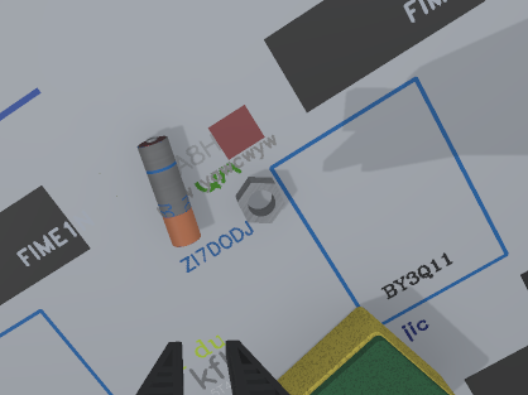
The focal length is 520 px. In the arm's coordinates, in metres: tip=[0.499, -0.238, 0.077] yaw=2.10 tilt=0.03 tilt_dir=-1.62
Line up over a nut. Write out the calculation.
Nut: at (267, 211)
Where the gripper would land: (195, 232)
Error right in the image ~ 0.034 m
Error up in the image ~ 0.013 m
Image right, in the arm's axes = (cos(yaw), sin(yaw)) = (cos(2.10), sin(2.10)) = (-0.505, 0.863)
Image up, in the arm's axes = (-sin(yaw), cos(yaw)) = (-0.863, -0.505)
Move = error right * image right + error up * image up = 0.034 * (-0.505, 0.863) + 0.013 * (-0.863, -0.505) = (-0.028, 0.023) m
Target = tip + move = (0.499, -0.238) + (-0.028, 0.023) = (0.471, -0.215) m
Length of the move = sqrt((-0.028)**2 + 0.023**2) = 0.036 m
Lined up already (within 0.02 m)? 0.036 >= 0.02, so no
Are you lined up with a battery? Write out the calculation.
Battery: at (169, 191)
Where the gripper would land: (195, 232)
Error right in the image ~ -0.012 m
Error up in the image ~ 0.025 m
Image right, in the arm's axes = (cos(yaw), sin(yaw)) = (cos(2.10), sin(2.10)) = (-0.505, 0.863)
Image up, in the arm's axes = (-sin(yaw), cos(yaw)) = (-0.863, -0.505)
Move = error right * image right + error up * image up = -0.012 * (-0.505, 0.863) + 0.025 * (-0.863, -0.505) = (-0.016, -0.023) m
Target = tip + move = (0.499, -0.238) + (-0.016, -0.023) = (0.483, -0.261) m
Length of the move = sqrt((-0.016)**2 + (-0.023)**2) = 0.028 m
Lined up (within 0.02 m)? 0.028 >= 0.02, so no
